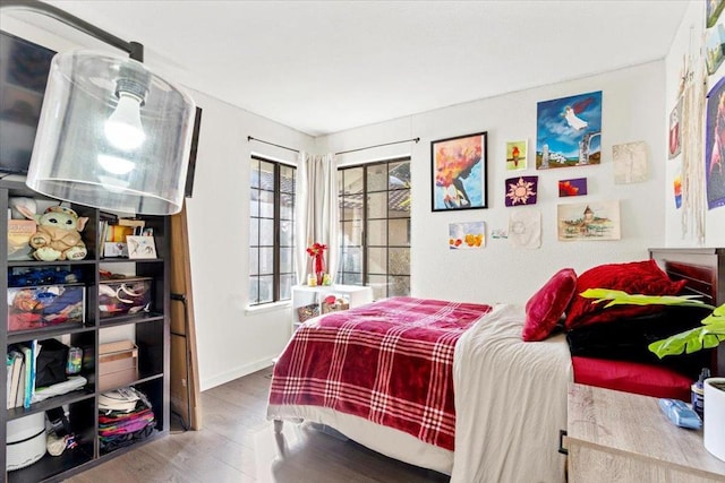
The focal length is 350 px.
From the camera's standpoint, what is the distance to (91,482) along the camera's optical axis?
5.96 ft

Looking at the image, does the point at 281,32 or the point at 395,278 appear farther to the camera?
the point at 395,278

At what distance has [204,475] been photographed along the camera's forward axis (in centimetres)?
187

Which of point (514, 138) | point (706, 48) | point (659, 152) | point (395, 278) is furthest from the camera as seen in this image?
point (395, 278)

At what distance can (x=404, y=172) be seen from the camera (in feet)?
12.6

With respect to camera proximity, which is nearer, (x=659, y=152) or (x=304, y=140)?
(x=659, y=152)

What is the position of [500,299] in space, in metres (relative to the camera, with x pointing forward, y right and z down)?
(3.16, 1.23, 0.52)

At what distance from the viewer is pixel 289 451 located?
208cm

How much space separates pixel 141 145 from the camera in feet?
2.25

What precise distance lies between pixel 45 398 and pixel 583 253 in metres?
3.65

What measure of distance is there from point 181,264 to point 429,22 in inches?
88.5

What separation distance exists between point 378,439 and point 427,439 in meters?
0.29

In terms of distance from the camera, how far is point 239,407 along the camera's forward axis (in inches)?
105

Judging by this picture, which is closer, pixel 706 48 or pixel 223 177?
pixel 706 48

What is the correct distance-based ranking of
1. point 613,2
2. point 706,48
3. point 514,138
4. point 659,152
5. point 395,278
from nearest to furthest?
1. point 706,48
2. point 613,2
3. point 659,152
4. point 514,138
5. point 395,278

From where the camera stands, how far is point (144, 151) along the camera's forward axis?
2.28 ft

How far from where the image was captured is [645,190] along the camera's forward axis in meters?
2.62

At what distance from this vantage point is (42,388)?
1.88m

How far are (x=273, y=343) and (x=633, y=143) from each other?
366cm

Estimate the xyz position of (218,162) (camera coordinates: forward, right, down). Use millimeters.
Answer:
(3172, -1302, -715)

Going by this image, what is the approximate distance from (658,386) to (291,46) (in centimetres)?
261

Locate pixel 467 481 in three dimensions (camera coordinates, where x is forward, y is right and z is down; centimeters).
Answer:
(153, 46, 105)

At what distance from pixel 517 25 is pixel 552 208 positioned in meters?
1.47
